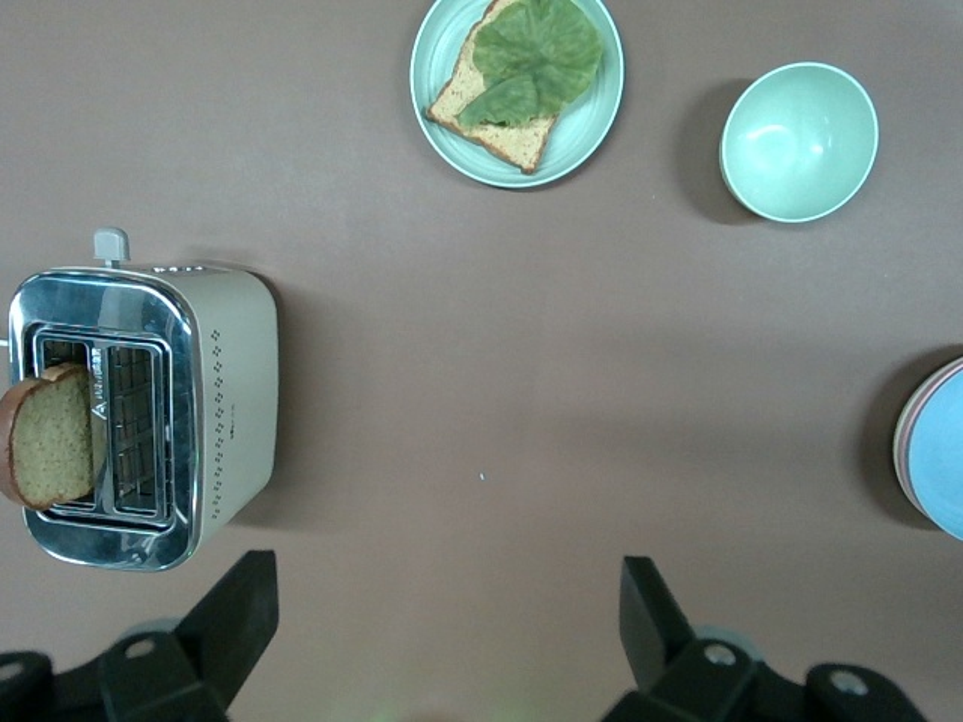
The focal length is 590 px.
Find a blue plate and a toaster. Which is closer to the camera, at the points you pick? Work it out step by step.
Blue plate: pixel (583, 124), depth ≈ 55.3 cm
Toaster: pixel (175, 342), depth ≈ 44.4 cm
Comparison: 44.4 < 55.3
Closer to the camera: toaster
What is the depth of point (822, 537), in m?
0.63
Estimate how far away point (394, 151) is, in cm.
57.9
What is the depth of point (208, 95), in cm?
57.8
